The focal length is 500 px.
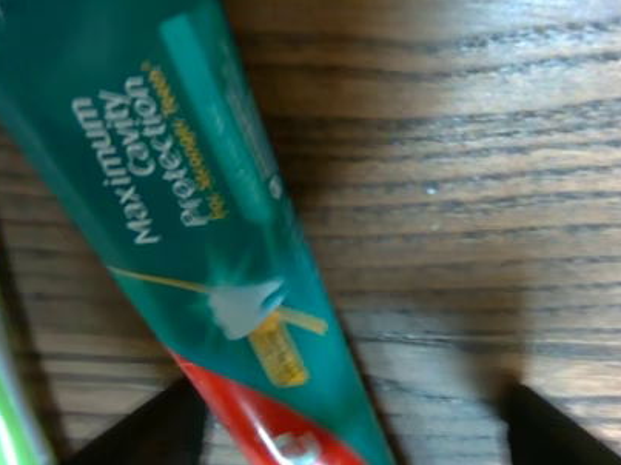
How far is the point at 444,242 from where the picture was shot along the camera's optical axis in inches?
3.18

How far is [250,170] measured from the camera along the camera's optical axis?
0.06 meters

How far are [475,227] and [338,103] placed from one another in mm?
30

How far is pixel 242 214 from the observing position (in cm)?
6.5

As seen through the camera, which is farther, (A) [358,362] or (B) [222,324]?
(A) [358,362]

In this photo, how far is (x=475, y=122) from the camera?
72 millimetres

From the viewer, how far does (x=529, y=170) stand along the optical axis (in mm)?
74

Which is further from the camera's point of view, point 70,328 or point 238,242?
point 70,328

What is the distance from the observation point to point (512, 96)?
7.0cm

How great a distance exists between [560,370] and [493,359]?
0.043 feet

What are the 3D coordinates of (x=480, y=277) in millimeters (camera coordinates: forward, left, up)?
(83, -29, -8)

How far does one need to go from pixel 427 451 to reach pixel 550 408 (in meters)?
0.03

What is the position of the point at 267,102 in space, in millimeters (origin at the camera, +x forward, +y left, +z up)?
(74, 6, 19)

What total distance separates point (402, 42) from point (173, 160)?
0.04m

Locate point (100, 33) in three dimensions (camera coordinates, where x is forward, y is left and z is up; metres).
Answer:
(0.055, 0.022, 0.021)

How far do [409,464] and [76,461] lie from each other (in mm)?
66

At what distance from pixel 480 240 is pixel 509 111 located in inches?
0.84

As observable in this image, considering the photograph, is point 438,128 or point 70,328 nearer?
point 438,128

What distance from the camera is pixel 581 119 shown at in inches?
2.77

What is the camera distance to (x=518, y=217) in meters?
0.08

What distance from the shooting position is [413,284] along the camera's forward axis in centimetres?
8.5
